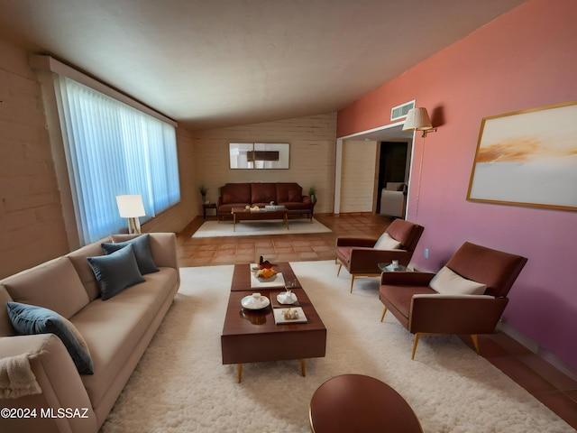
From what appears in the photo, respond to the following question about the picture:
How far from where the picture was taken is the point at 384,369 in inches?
76.5

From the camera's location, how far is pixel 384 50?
10.2ft

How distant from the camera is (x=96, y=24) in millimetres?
1799

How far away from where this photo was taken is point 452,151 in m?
3.10

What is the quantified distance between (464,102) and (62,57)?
4050mm

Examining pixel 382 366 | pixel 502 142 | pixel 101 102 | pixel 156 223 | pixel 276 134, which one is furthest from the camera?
pixel 276 134

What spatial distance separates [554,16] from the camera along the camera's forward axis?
202 centimetres

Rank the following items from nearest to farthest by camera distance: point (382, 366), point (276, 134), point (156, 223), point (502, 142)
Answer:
point (382, 366), point (502, 142), point (156, 223), point (276, 134)

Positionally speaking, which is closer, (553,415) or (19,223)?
(553,415)

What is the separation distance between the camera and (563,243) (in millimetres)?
2000

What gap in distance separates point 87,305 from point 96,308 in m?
0.11

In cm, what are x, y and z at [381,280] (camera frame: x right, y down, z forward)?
(91, 63, 251)

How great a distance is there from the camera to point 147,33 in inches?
79.0

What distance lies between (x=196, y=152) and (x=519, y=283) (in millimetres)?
7212

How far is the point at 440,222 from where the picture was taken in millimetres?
3336

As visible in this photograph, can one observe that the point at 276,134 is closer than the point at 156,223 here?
No

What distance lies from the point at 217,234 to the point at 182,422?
424 cm

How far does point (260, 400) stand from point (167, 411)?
1.89ft

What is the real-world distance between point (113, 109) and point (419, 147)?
4.17 metres

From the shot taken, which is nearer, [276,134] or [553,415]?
[553,415]

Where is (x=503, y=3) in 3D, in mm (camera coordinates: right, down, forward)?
(1878, -1862, 2242)

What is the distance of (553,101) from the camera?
6.73 feet

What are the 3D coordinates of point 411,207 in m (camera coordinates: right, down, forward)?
(1.88, -0.13, 3.93)
